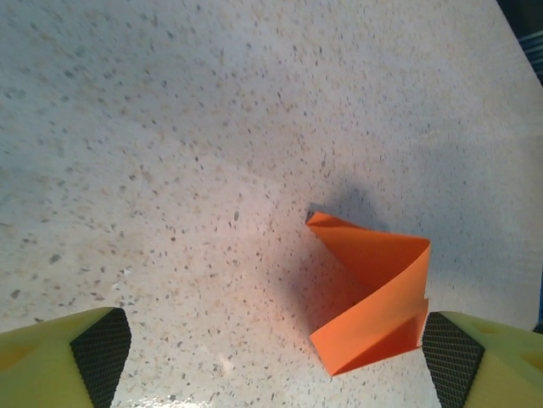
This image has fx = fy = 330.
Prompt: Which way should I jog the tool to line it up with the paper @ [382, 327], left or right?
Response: right

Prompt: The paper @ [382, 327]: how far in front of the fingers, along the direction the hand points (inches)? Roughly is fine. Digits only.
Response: 4

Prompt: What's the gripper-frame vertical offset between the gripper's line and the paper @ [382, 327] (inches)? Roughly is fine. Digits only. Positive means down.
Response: 5

